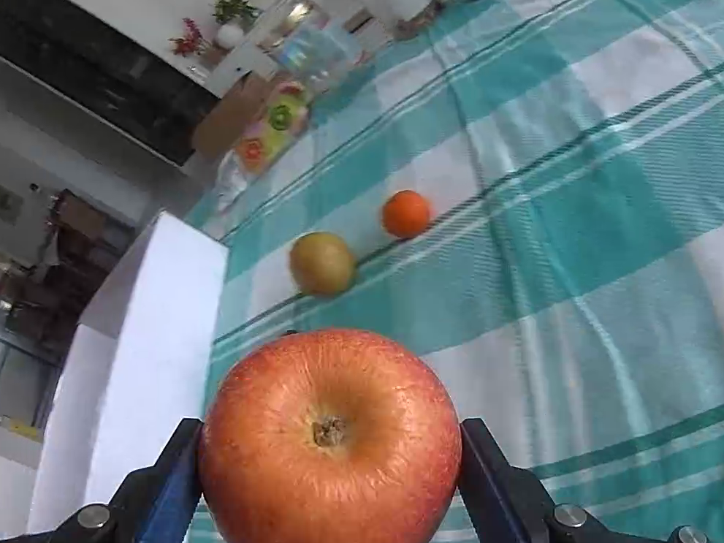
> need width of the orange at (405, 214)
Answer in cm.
3.5 cm.
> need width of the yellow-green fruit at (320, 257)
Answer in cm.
4.7 cm.
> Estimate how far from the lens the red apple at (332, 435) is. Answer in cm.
9.4 cm.
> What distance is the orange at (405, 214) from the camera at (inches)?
11.5 in.
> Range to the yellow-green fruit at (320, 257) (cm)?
31.6 cm.
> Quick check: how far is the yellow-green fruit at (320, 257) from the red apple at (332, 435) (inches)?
9.1 in.
